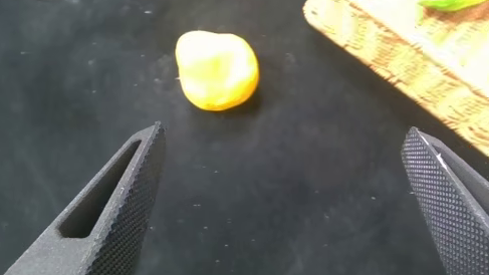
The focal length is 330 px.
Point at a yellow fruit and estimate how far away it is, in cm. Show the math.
Position in the image: (214, 55)
Edge pixels: (179, 71), (258, 71)
Size in the image = 258 - 179 = 79 px
Actual size: about 7.1 cm
Distance from the camera = focal length * actual size / size in the image = 330 * 7.1 / 79 = 29.7 cm
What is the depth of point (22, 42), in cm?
37.7
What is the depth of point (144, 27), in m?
0.370
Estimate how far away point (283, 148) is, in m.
0.309
